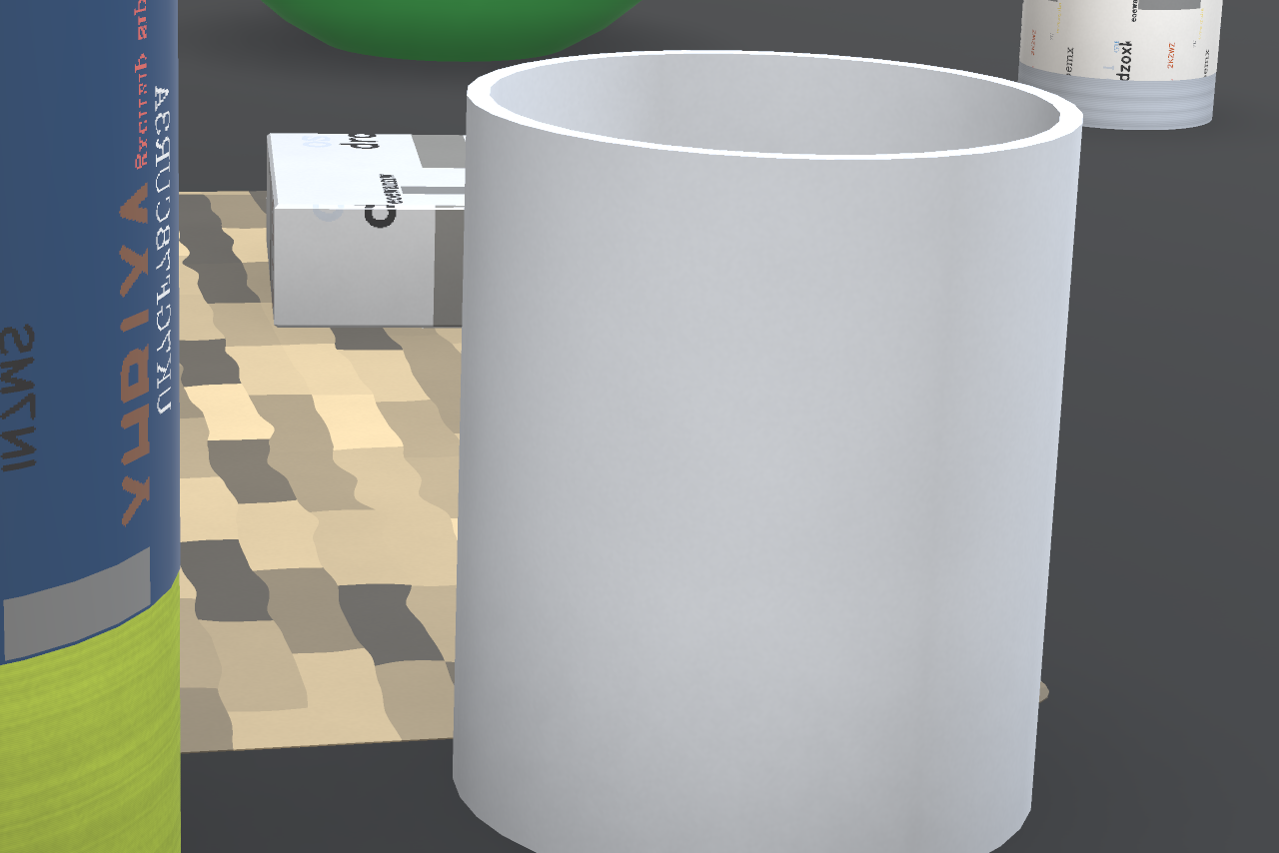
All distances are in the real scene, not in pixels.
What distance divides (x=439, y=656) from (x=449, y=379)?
16.4 centimetres

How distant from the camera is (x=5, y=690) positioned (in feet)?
1.19

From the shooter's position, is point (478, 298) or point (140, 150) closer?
point (140, 150)

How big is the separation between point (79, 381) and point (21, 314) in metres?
0.01

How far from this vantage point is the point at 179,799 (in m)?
0.40

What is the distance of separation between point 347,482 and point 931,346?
0.20 metres

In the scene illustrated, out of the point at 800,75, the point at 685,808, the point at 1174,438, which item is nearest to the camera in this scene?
the point at 685,808

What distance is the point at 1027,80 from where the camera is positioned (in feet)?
3.17

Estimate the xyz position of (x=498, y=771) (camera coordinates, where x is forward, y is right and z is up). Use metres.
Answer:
(0.417, -0.019, -0.046)

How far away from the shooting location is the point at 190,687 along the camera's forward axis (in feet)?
1.53

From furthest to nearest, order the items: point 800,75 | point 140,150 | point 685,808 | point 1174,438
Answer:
point 1174,438 → point 800,75 → point 685,808 → point 140,150

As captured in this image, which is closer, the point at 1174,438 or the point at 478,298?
the point at 478,298

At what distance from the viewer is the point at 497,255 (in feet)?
1.31

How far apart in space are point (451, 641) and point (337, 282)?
7.85 inches

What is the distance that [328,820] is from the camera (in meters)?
0.42

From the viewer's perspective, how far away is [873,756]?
1.314 feet

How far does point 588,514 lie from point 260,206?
1.365ft

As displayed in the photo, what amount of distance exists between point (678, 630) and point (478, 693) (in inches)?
1.49

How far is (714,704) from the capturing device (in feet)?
1.30

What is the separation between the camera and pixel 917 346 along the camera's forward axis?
38.7 cm

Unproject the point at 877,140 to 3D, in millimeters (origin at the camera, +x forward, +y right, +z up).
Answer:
(451, 34, 41)

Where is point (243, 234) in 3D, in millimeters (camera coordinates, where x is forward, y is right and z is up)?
(765, -97, 47)

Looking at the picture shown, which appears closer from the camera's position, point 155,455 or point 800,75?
point 155,455
